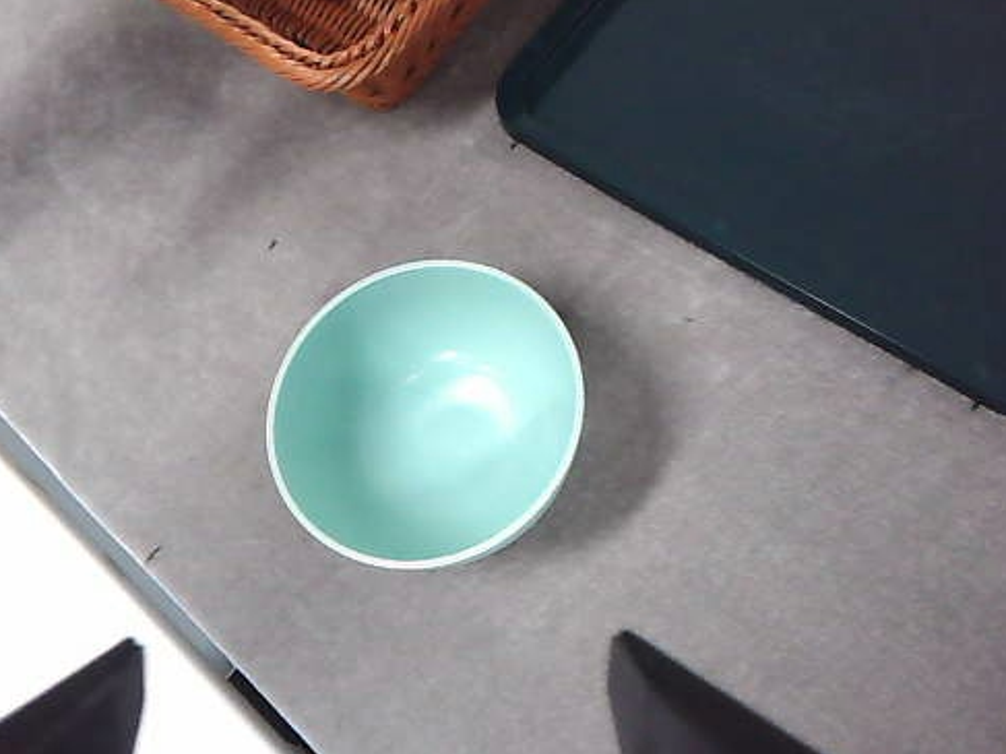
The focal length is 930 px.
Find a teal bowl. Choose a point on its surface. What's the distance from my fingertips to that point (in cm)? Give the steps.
Where the fingertips would meet: pixel (381, 664), depth ≈ 12.3 cm
Teal bowl: pixel (424, 422), depth ≈ 39.1 cm
Ahead = object depth - fingertip depth = 39.1 - 12.3 = 26.8 cm
Right of the fingertips ≈ 2.0 cm
Down from the fingertips ≈ -3.8 cm
Total distance = sqrt(ahead^2 + right^2 + down^2) = sqrt(26.8^2 + 2.0^2 + (-3.8)^2) = 27.1 cm
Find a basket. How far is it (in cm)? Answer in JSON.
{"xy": [368, 46], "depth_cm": 38.9}
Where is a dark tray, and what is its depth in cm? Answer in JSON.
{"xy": [804, 108], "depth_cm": 38.4}
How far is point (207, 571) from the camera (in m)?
0.406
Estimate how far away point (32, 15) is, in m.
0.563
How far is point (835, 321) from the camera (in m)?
0.354
